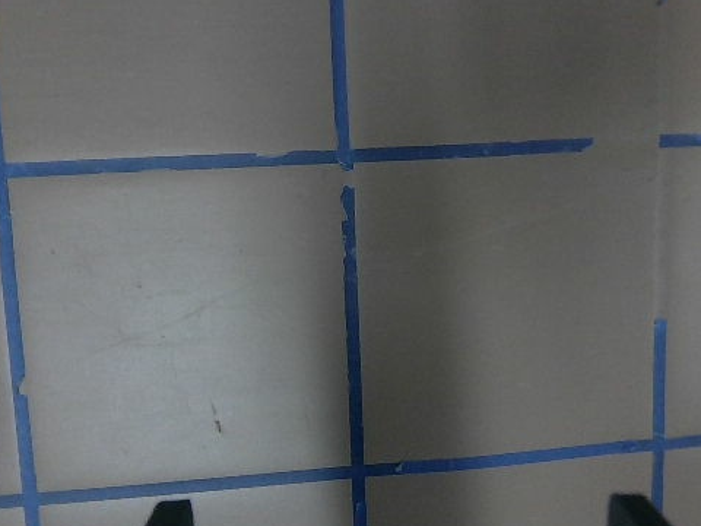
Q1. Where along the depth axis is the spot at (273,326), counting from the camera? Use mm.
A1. Roughly 497 millimetres.

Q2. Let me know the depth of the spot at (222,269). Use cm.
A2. Looks like 48.8 centimetres.

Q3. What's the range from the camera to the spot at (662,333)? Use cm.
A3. That's 53.4 centimetres.

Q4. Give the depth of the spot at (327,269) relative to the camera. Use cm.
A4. It's 49.7 centimetres away.

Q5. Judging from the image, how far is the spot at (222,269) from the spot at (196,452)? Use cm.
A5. Looks like 13.8 centimetres.

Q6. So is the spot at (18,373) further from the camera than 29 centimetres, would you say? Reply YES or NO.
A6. YES

